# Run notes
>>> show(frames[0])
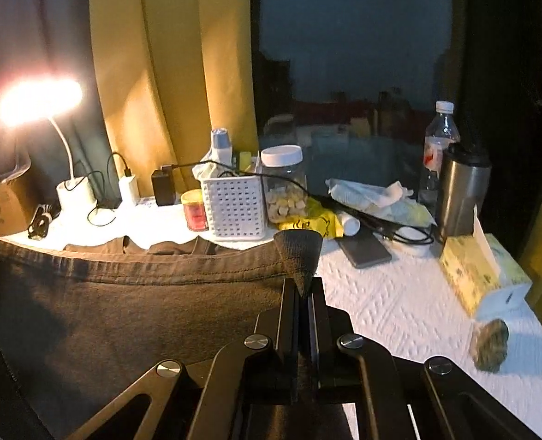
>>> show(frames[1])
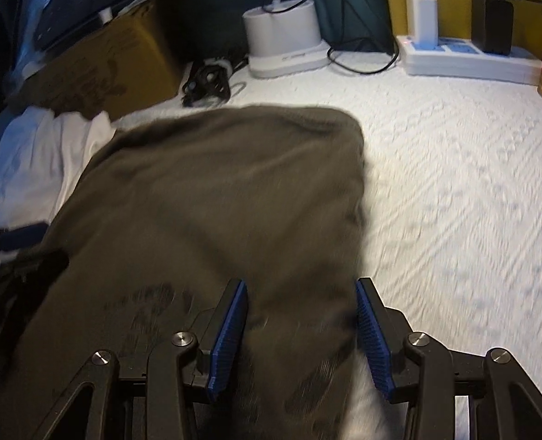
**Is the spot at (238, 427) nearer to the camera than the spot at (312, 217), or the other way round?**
spot at (238, 427)

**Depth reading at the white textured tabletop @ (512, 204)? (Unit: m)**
0.122

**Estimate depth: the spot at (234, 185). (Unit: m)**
0.166

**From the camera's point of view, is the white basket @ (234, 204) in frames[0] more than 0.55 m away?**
no

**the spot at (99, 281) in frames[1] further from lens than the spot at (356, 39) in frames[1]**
no

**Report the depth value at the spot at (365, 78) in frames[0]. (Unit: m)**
0.646

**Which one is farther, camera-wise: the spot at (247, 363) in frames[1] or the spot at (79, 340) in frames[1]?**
spot at (79, 340) in frames[1]

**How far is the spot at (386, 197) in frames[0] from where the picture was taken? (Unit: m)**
0.413

